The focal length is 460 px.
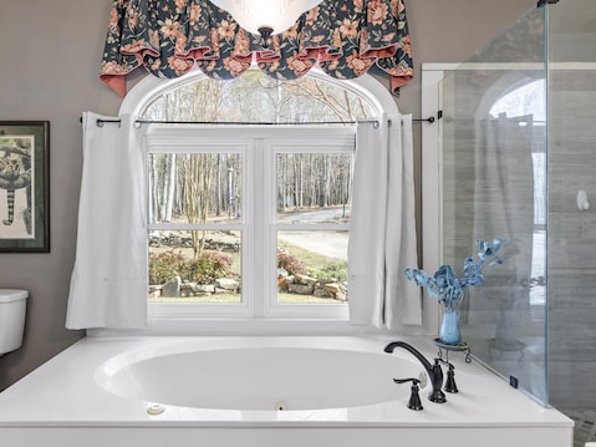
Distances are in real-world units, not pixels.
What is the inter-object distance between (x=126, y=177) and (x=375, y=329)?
165 cm

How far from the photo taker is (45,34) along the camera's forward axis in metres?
2.54

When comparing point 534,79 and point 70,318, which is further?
point 70,318

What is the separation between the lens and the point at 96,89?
2.57 meters

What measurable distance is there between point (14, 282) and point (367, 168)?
2123mm

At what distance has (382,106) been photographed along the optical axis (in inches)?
106

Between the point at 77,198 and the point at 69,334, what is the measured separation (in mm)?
784

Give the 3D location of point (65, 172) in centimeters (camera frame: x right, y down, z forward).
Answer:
(-134, -29, 258)

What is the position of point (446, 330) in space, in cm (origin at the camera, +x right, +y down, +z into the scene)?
(69, 50, 221)

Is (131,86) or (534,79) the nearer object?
(534,79)

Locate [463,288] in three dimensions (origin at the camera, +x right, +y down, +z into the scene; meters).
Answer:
(0.76, 0.30, 2.19)

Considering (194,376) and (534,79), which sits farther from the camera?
(194,376)

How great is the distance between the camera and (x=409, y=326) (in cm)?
271

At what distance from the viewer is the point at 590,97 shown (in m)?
2.34

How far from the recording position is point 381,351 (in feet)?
8.02

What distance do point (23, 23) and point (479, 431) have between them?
3020mm

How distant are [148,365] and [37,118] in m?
1.53

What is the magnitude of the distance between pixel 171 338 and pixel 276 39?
1.77 meters

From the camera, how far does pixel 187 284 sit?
2.78 metres

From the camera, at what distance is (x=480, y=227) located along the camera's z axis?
2333 millimetres

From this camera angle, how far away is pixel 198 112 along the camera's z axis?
108 inches
